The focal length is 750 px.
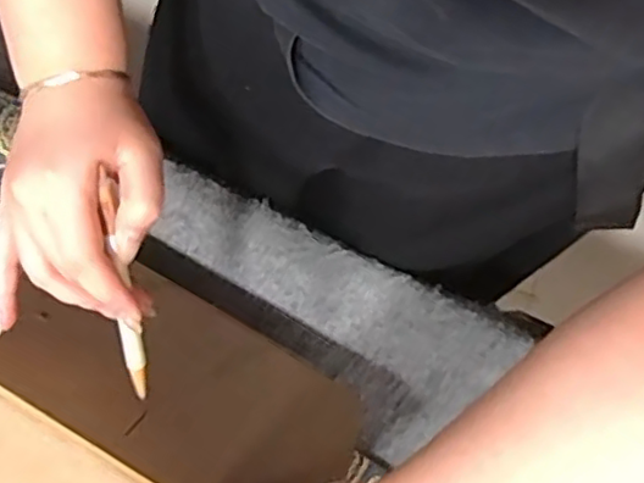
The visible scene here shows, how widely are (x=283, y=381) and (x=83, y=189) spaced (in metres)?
0.24

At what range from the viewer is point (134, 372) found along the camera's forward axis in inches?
16.41

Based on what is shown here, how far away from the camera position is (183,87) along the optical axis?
1.872ft

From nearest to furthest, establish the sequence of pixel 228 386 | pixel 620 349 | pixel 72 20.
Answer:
pixel 620 349, pixel 72 20, pixel 228 386

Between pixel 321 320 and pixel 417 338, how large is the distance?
83 mm

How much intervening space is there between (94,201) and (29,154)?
45 mm

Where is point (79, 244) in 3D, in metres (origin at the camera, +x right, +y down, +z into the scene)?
(-0.124, 0.002, 0.369)

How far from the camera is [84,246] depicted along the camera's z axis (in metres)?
0.37

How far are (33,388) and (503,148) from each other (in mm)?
292

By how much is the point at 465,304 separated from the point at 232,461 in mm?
309

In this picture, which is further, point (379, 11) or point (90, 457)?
point (90, 457)

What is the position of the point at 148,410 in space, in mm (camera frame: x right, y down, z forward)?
(-104, 101, 444)

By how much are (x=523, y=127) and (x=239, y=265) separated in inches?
13.40

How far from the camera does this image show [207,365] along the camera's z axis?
51.6 cm

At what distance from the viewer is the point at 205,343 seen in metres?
0.54

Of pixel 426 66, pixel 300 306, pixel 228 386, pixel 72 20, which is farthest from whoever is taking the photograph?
pixel 300 306

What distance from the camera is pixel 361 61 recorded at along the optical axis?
36.6 centimetres

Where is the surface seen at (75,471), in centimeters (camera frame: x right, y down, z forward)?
(-13.6, 12.6, 40.6)

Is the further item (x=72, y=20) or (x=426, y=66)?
(x=72, y=20)

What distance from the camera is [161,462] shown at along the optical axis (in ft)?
1.37

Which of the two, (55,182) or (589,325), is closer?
(589,325)

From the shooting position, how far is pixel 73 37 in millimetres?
389

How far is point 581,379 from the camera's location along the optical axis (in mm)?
306
